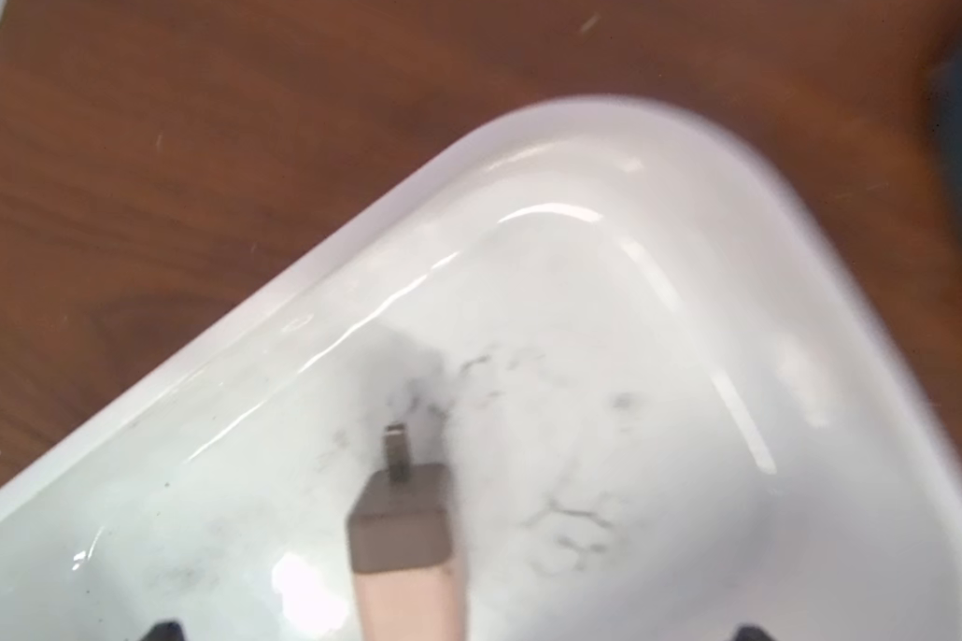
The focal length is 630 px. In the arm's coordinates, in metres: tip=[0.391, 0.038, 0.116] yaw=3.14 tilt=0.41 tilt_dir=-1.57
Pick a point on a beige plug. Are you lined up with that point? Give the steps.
Beige plug: pixel (402, 524)
Spot straight below the gripper: (449, 411)
Gap right in the image ≈ -0.012 m
Gap up in the image ≈ -0.019 m
Image right, in the arm's axes = (cos(yaw), sin(yaw)) = (cos(3.14), sin(3.14)) = (-1.000, 0.002)
Image up, in the arm's axes = (-sin(yaw), cos(yaw)) = (-0.002, -1.000)
Move = gap right × image right + gap up × image up = -0.012 × (-1.000, 0.002) + (-0.019) × (-0.002, -1.000) = (0.012, 0.019) m
Target = tip + move = (0.391, 0.038) + (0.012, 0.019) = (0.403, 0.057) m
Distance to move = √(0.012² + 0.019²) = 0.022 m
Lined up (within 0.02 m)? 0.022 ≥ 0.02, so no
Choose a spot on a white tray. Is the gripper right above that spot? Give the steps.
White tray: pixel (594, 302)
Spot straight below the gripper: (449, 411)
Gap right in the image ≈ 0.045 m
Gap up in the image ≈ 0.032 m
Image right, in the arm's axes = (cos(yaw), sin(yaw)) = (cos(3.14), sin(3.14)) = (-1.000, 0.002)
Image up, in the arm's axes = (-sin(yaw), cos(yaw)) = (-0.002, -1.000)
Move = gap right × image right + gap up × image up = 0.045 × (-1.000, 0.002) + 0.032 × (-0.002, -1.000) = (-0.045, -0.032) m
Target = tip + move = (0.391, 0.038) + (-0.045, -0.032) = (0.346, 0.006) m
Distance to move = √((-0.045)² + (-0.032)²) = 0.055 m
Lined up (within 0.02 m)? 0.055 ≥ 0.02, so no
